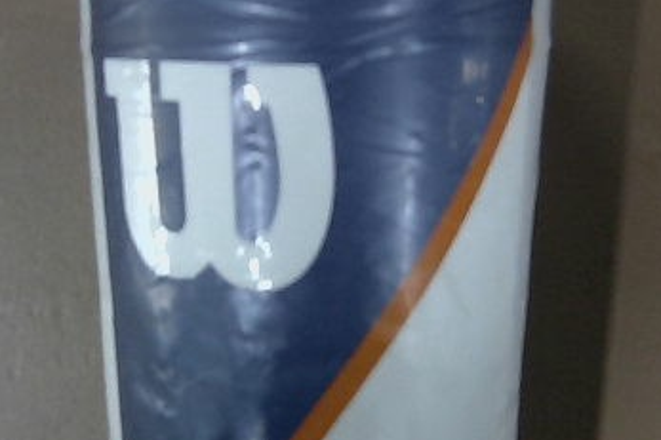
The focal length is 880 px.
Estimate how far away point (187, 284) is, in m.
0.13
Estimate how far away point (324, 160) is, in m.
0.12
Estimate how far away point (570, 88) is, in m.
0.18
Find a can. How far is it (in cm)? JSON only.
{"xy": [317, 48], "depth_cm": 11.4}
